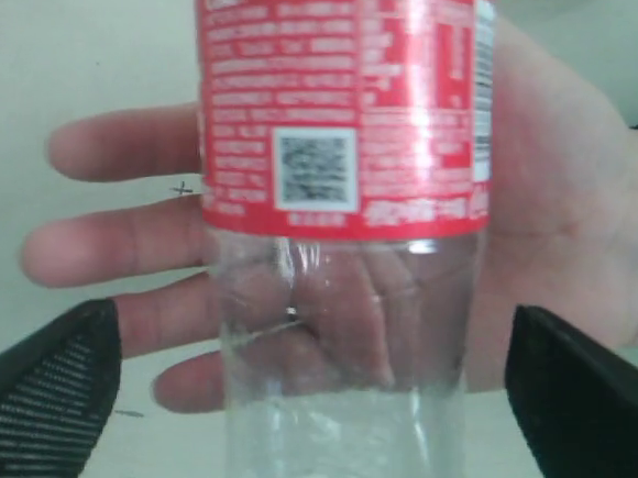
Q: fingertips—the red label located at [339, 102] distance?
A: Roughly 58 millimeters.
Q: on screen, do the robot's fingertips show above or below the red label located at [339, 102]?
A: Below.
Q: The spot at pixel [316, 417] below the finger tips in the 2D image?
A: Yes.
